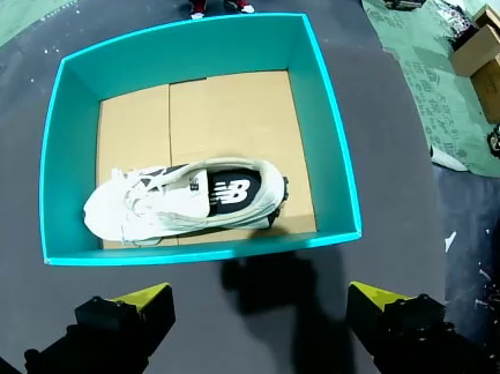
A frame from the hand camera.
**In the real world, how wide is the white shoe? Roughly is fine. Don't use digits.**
eight centimetres

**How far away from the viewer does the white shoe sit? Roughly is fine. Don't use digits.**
twenty-seven centimetres

